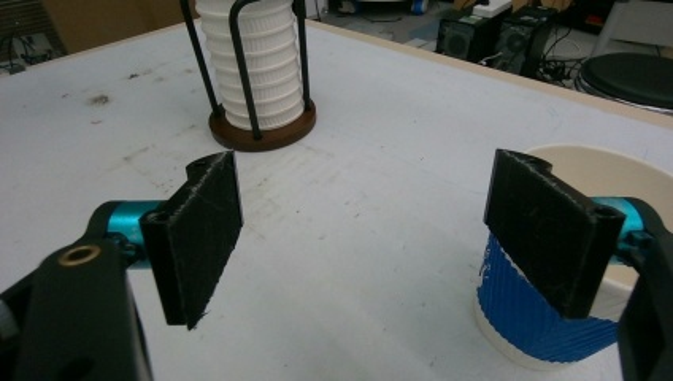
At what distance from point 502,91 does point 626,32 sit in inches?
59.95

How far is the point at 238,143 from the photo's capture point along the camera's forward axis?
0.311 meters

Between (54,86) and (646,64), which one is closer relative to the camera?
(54,86)

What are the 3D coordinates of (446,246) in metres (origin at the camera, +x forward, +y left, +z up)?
(0.230, -0.074, -0.038)

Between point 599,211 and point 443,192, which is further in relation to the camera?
point 443,192

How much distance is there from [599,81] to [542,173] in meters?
1.021

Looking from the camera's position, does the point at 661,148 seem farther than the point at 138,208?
Yes

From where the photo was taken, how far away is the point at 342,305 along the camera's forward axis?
0.201 meters

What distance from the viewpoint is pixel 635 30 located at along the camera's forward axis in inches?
54.55

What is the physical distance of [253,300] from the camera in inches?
8.07

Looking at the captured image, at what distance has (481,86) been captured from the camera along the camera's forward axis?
0.398 meters

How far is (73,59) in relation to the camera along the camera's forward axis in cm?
50.5

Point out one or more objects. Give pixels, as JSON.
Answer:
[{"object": "wire holder", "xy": [262, 130]}]

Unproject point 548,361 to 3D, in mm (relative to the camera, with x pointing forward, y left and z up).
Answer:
(160, -99, -80)

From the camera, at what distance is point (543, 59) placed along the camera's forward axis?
1.739m

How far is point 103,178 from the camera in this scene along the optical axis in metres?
0.296

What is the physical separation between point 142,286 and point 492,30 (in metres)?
1.705

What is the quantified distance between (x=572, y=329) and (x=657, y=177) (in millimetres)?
73
